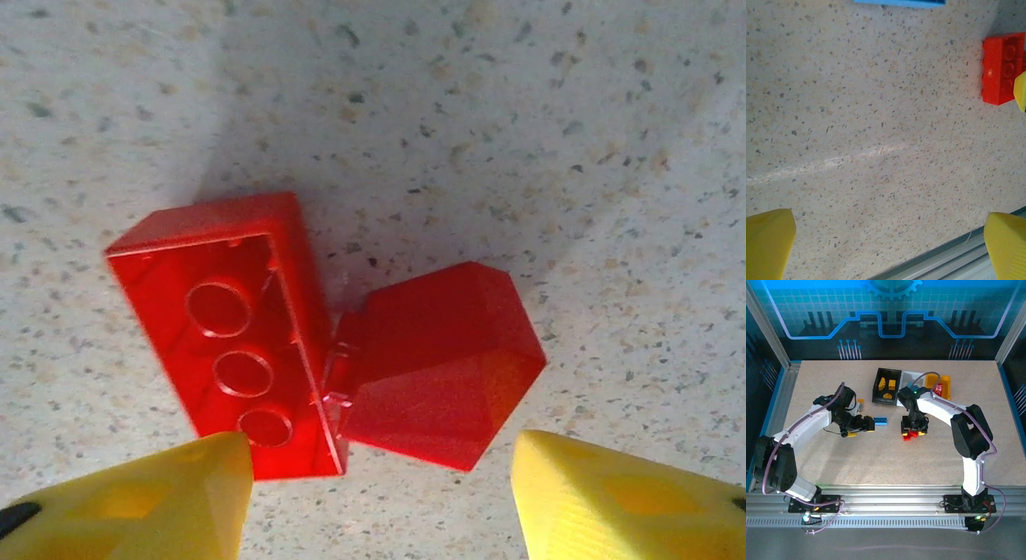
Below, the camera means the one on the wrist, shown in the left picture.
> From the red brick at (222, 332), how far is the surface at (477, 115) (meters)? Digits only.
0.065
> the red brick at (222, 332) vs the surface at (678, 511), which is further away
red brick at (222, 332)
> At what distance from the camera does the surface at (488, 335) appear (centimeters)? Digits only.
8.1
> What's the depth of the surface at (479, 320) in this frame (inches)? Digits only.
3.3
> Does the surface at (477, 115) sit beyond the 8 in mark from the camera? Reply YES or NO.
NO
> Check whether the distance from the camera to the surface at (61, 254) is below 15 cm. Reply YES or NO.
YES
